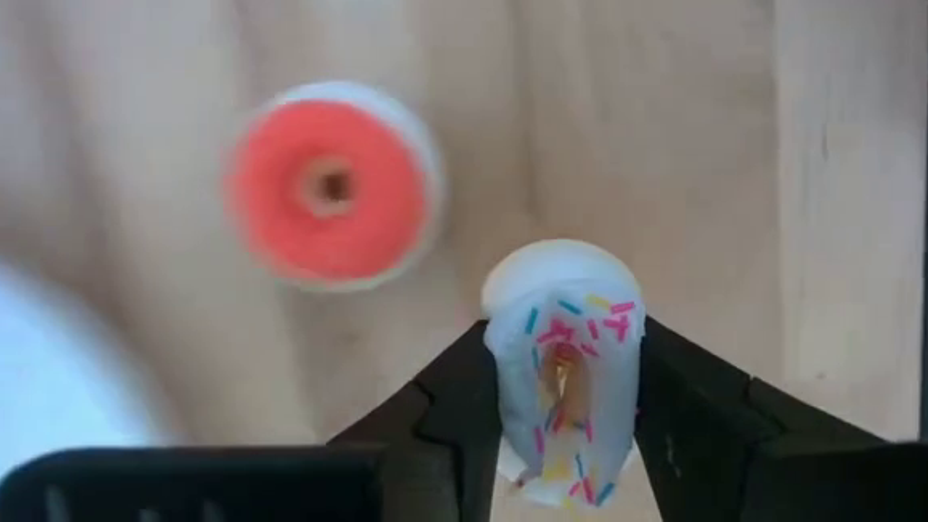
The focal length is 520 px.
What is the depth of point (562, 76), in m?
0.129
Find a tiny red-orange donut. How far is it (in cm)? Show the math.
Location: (336, 248)
Endpoints: (230, 178), (428, 204)
Size in pixels = sqrt((428 - 230)**2 + (204 - 178)**2) = 200 px
Real size ~ 4.2 cm
Depth = focal length * real size / size in pixels = 520 * 4.2 / 200 = 10.9 cm
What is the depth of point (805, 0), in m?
0.130
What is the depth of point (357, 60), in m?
0.125
